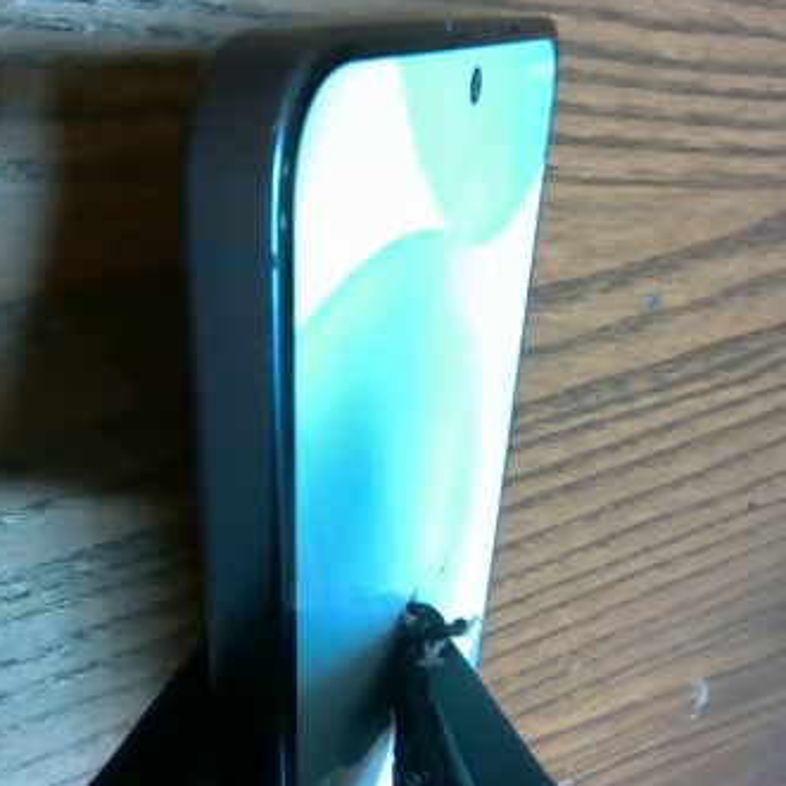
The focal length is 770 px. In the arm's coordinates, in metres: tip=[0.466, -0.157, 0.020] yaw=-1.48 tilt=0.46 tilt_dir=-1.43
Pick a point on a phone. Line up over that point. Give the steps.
Phone: pixel (369, 148)
Spot straight below the gripper: (285, 676)
Gap right in the picture ~ 0.006 m
Gap up in the picture ~ 0.063 m
Picture right, in the arm's axes = (cos(yaw), sin(yaw)) = (cos(-1.48), sin(-1.48)) = (0.091, -0.996)
Picture up, in the arm's axes = (-sin(yaw), cos(yaw)) = (0.996, 0.091)
Move = gap right * picture right + gap up * picture up = 0.006 * (0.091, -0.996) + 0.063 * (0.996, 0.091) = (0.063, 0.000) m
Goal = tip + move = (0.466, -0.157) + (0.063, 0.000) = (0.529, -0.157) m
Distance to move = sqrt(0.063**2 + 0.000**2) = 0.063 m
Lined up before the move (within 0.02 m)? 0.063 >= 0.02, so no
